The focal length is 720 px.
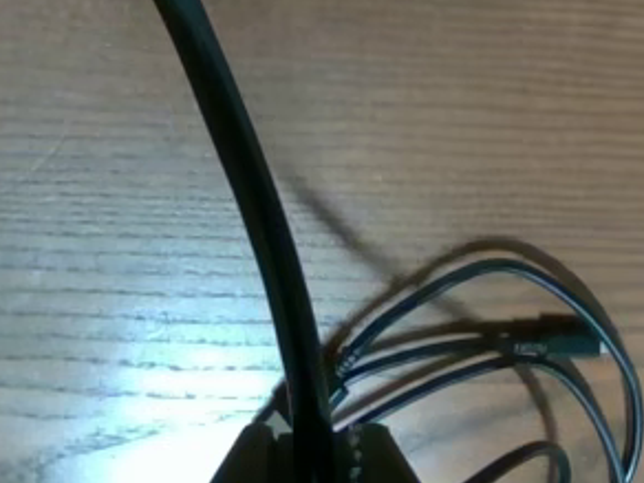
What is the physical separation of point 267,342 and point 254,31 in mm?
96

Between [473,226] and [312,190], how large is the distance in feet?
0.181

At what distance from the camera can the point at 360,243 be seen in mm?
227

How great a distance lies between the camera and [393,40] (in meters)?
0.210

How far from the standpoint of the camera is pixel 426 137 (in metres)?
0.221

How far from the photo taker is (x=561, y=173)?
0.235 m

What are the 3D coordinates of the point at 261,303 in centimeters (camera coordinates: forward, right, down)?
(22.5, -1.9, 1.9)

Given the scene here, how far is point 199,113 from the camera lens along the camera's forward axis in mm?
203

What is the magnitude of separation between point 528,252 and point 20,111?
163 millimetres

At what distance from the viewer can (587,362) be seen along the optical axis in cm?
25.9

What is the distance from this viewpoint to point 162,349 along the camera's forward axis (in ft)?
0.732

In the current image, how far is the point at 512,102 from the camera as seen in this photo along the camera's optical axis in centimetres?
22.4

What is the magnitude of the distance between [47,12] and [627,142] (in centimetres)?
18.4

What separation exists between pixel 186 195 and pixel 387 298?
0.239 feet

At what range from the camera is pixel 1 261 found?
0.672 feet

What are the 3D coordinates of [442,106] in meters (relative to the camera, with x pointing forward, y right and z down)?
(0.220, 0.037, -0.042)

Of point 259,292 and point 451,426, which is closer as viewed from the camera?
point 259,292

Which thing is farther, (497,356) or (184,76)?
(497,356)

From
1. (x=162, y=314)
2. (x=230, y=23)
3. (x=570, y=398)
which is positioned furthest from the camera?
(x=570, y=398)

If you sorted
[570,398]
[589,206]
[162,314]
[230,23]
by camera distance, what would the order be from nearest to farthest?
[230,23] < [162,314] < [589,206] < [570,398]

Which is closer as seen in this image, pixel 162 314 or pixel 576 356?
pixel 162 314

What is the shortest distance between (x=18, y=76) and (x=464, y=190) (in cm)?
13.6

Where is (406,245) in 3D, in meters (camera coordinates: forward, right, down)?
(0.230, 0.027, 0.001)
